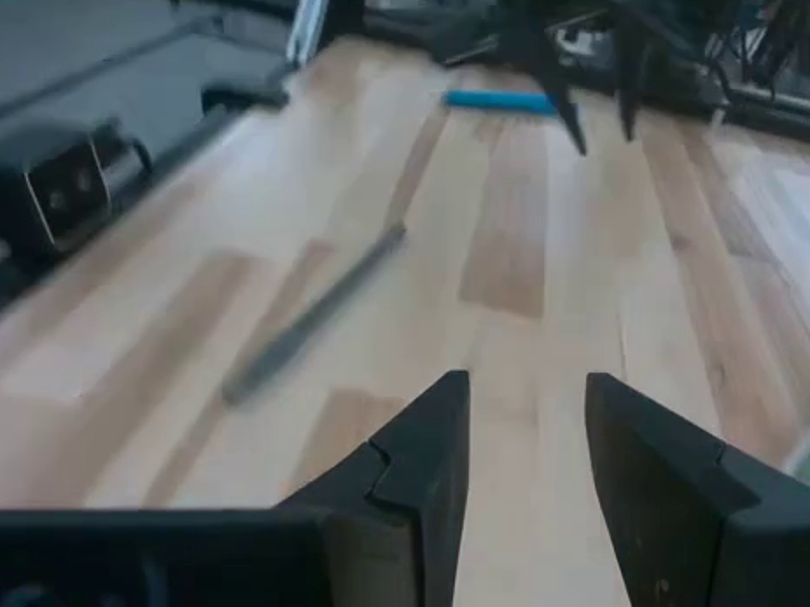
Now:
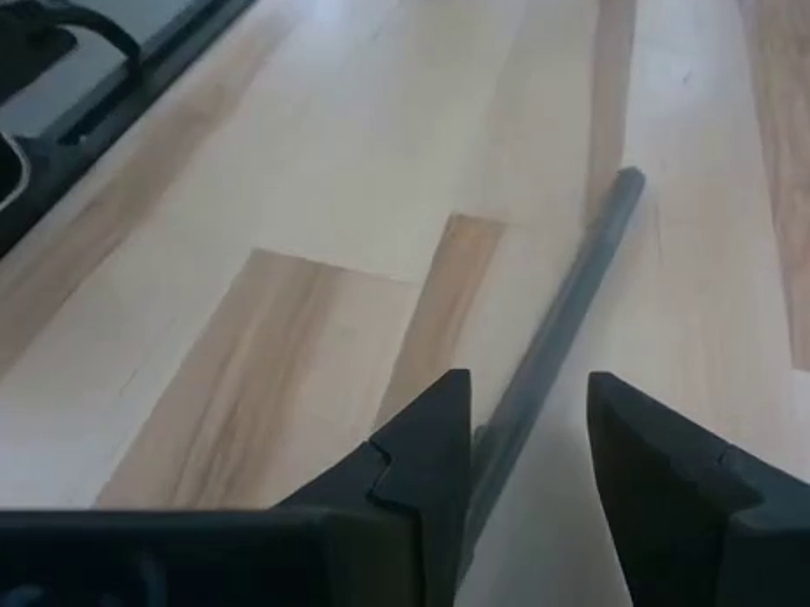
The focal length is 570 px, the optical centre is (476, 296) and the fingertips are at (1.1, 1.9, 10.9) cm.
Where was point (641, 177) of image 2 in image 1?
[403, 229]
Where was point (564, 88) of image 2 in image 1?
[379, 187]
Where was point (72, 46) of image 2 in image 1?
[124, 155]
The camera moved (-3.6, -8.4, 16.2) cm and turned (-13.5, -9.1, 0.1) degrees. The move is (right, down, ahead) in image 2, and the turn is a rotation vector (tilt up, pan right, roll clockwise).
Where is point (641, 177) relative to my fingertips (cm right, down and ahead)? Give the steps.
Match in image 1: (403, 229)
Lens distortion: small
Corrected for the turn = (403, 229) rotated by (13.5, 9.1, -0.1) degrees = (493, 87)
Disparity in x = 493 − 641 = -148 px
Pixels from centre = 493 − 476 = 17 px
Depth = (focal length × move right − pixels from centre × move ahead) / disparity = (570 × (-3.6) − 17 × 16.2) / (-148) = (-2052 − 275.4) / (-148) = -2327.4 / (-148) = 15.7 cm
Right of the camera = (x − centre x) × depth / focal length = (641 − 476) × 15.7 / 570 = 4.5 cm
Down from the camera = (y − centre y) × depth / focal length = (177 − 296) × 15.7 / 570 = -3.3 cm
Offset = (right, down, depth) − fingertips = (4.5, -3.3, 15.7) − (1.1, 1.9, 10.9) = (3.4, -5.2, 4.8) cm
Between the fingers? no
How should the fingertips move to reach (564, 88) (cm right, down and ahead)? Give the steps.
Match in image 1: (379, 187)
Lens distortion: small
Corrected for the turn = (379, 187) rotated by (13.5, 9.1, -0.1) degrees = (467, 41)
Disparity in x = 467 − 564 = -97 px
Pixels from centre = 467 − 476 = -9 px
Depth = (focal length × move right − pixels from centre × move ahead) / disparity = (570 × (-3.6) − (-9) × 16.2) / (-97) = (-2052 − (-145.8)) / (-97) = -1906.2 / (-97) = 19.7 cm
Right of the camera = (x − centre x) × depth / focal length = (564 − 476) × 19.7 / 570 = 3.0 cm
Down from the camera = (y − centre y) × depth / focal length = (88 − 296) × 19.7 / 570 = -7.2 cm
Offset = (right, down, depth) − fingertips = (3.0, -7.2, 19.7) − (1.1, 1.9, 10.9) = (1.9, -9.1, 8.8) cm
Between the fingers? no
